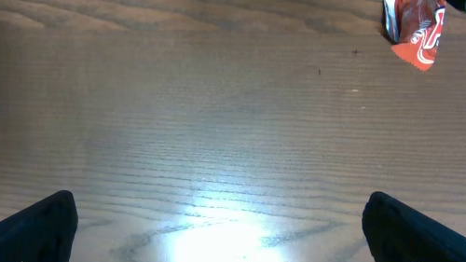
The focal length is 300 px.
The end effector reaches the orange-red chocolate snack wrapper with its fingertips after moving 18.0 centimeters right, 2.9 centimeters up and 21.6 centimeters forward.
